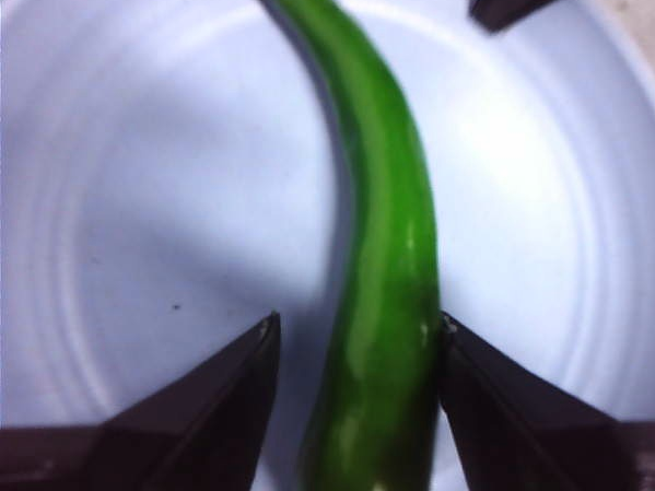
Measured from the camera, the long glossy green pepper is 11 cm away.
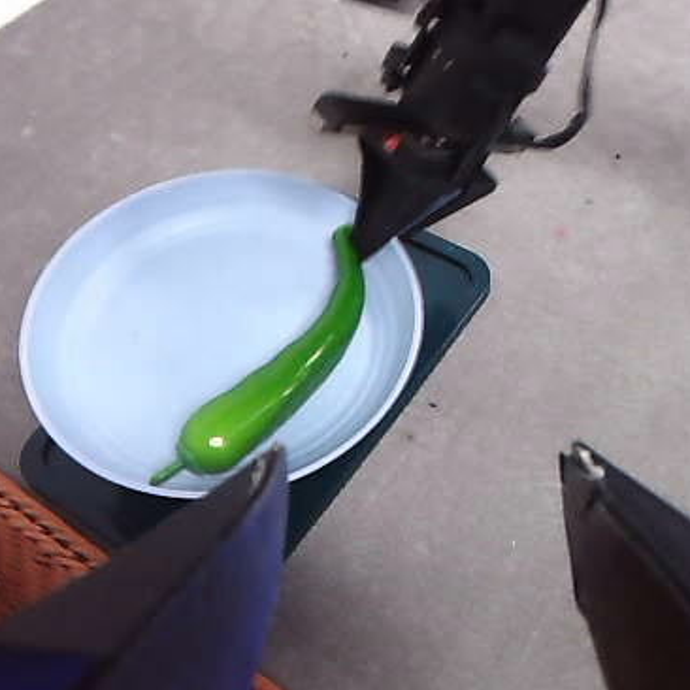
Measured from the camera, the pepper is 44 cm away.
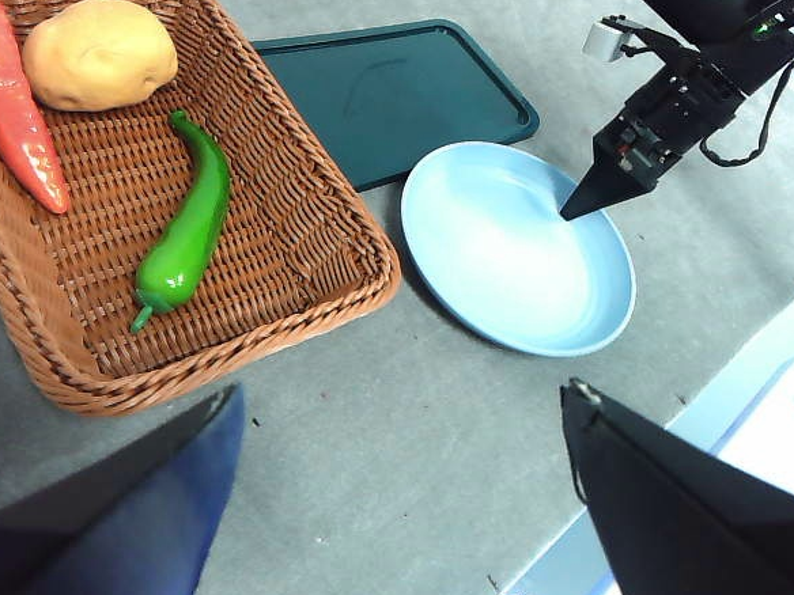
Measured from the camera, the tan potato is 37 cm away.
